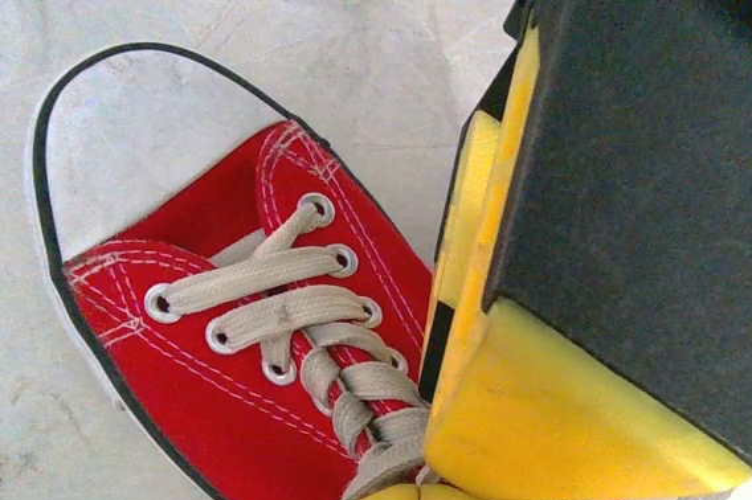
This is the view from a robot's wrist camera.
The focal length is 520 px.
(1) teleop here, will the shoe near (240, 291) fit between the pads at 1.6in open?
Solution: Nope
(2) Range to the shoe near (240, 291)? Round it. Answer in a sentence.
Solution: Along the camera's viewing axis, the shoe near (240, 291) is 12cm out.
